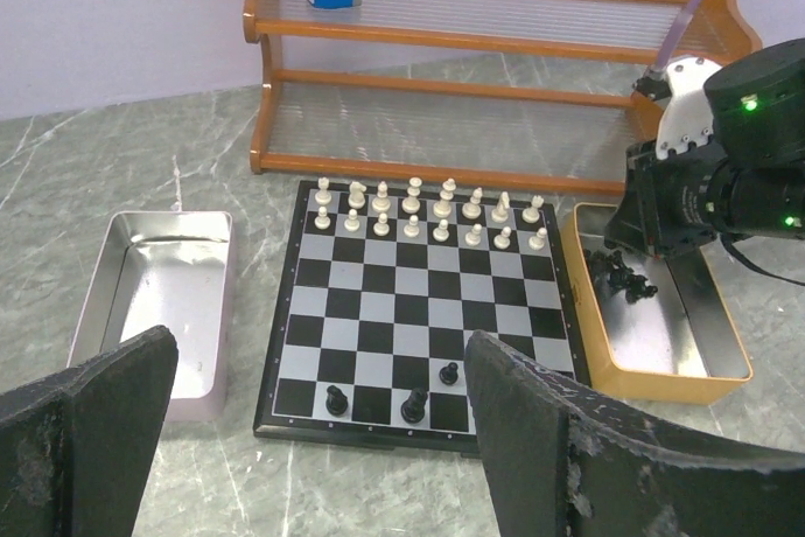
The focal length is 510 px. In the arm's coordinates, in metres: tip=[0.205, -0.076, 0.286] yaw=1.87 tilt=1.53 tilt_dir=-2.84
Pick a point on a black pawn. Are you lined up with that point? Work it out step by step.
Black pawn: pixel (335, 396)
Going straight down, the gripper lands at: (311, 525)
Gap right in the picture ~ 0.015 m
Gap up in the picture ~ 0.090 m
Picture right, in the arm's axes = (cos(yaw), sin(yaw)) = (cos(1.87), sin(1.87)) = (-0.295, 0.956)
Picture up, in the arm's axes = (-sin(yaw), cos(yaw)) = (-0.956, -0.295)
Move = gap right * picture right + gap up * picture up = 0.015 * (-0.295, 0.956) + 0.090 * (-0.956, -0.295) = (-0.090, -0.012) m
New position = tip + move = (0.205, -0.076) + (-0.090, -0.012) = (0.115, -0.088) m
Length of the move = sqrt((-0.090)**2 + (-0.012)**2) = 0.091 m
Lined up (within 0.02 m)? 0.091 >= 0.02, so no
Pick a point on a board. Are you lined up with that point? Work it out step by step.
Board: pixel (386, 300)
Going straight down, the gripper lands at: (311, 525)
Gap right in the picture ~ 0.062 m
Gap up in the picture ~ 0.191 m
Picture right, in the arm's axes = (cos(yaw), sin(yaw)) = (cos(1.87), sin(1.87)) = (-0.295, 0.956)
Picture up, in the arm's axes = (-sin(yaw), cos(yaw)) = (-0.956, -0.295)
Move = gap right * picture right + gap up * picture up = 0.062 * (-0.295, 0.956) + 0.191 * (-0.956, -0.295) = (-0.201, 0.003) m
New position = tip + move = (0.205, -0.076) + (-0.201, 0.003) = (0.004, -0.073) m
Length of the move = sqrt((-0.201)**2 + 0.003**2) = 0.201 m
Lined up (within 0.02 m)? 0.201 >= 0.02, so no
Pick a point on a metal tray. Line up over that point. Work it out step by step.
Metal tray: pixel (163, 274)
Going straight down, the gripper lands at: (311, 525)
Gap right in the picture ~ -0.158 m
Gap up in the picture ~ 0.225 m
Picture right, in the arm's axes = (cos(yaw), sin(yaw)) = (cos(1.87), sin(1.87)) = (-0.295, 0.956)
Picture up, in the arm's axes = (-sin(yaw), cos(yaw)) = (-0.956, -0.295)
Move = gap right * picture right + gap up * picture up = -0.158 * (-0.295, 0.956) + 0.225 * (-0.956, -0.295) = (-0.168, -0.217) m
New position = tip + move = (0.205, -0.076) + (-0.168, -0.217) = (0.037, -0.293) m
Length of the move = sqrt((-0.168)**2 + (-0.217)**2) = 0.274 m
Lined up before moving (within 0.02 m)? 0.274 >= 0.02, so no
